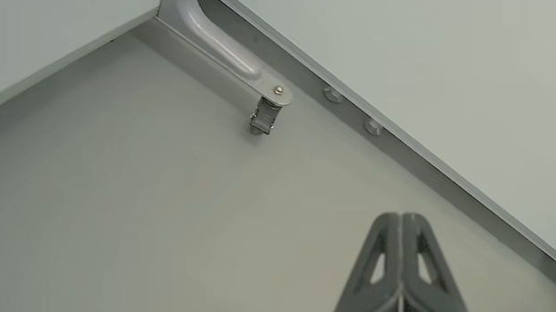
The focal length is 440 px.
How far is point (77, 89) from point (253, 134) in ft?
0.815

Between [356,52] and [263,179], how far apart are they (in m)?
0.272

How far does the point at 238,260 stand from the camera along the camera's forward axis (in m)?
0.615

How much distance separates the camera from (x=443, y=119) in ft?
2.516

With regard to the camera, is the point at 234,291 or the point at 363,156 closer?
the point at 234,291

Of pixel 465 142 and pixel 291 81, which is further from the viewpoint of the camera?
pixel 291 81

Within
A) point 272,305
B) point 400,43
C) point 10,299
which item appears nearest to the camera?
point 10,299

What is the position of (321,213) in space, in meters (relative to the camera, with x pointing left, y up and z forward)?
(-0.069, -0.094, 0.730)

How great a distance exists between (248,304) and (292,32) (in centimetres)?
47.7

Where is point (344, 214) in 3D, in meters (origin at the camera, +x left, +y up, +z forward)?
(-0.111, -0.098, 0.747)

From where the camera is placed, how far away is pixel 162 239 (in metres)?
0.595

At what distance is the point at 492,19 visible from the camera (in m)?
0.650

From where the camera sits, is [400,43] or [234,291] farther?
[400,43]

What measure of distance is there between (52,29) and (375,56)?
1.490ft

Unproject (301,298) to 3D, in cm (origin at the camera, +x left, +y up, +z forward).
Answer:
(-2.9, -19.9, 61.0)

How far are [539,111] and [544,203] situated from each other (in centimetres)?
19.3

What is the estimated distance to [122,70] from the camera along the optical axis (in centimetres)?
76.1

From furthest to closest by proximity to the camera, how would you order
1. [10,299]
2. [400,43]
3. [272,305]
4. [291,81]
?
1. [291,81]
2. [400,43]
3. [272,305]
4. [10,299]

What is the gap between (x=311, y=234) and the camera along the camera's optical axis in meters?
0.690

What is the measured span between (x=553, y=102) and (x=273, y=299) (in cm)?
53.8

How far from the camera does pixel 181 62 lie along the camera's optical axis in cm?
82.8

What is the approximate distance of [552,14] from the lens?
1.982ft

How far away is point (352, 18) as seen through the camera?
757mm
